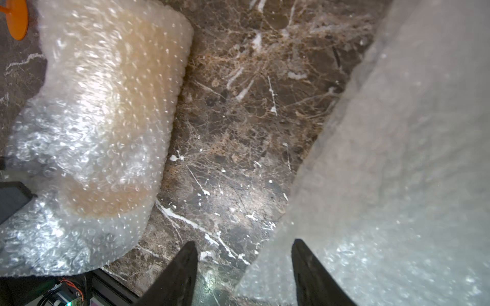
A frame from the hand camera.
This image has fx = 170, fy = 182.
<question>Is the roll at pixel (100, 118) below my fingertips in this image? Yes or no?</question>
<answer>No.</answer>
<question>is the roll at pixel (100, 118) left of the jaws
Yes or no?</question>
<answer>Yes.</answer>
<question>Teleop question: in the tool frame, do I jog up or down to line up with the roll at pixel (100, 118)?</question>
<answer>up</answer>
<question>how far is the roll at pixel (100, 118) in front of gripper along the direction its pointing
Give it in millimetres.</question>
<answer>69</answer>
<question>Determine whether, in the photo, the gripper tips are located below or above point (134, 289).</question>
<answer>Above.</answer>
